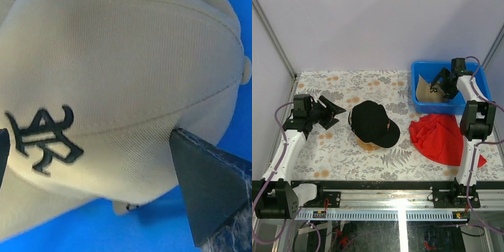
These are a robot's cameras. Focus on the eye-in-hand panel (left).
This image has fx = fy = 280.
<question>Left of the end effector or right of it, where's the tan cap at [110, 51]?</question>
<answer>right</answer>
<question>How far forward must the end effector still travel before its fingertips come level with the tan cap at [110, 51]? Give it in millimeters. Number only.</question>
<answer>24</answer>
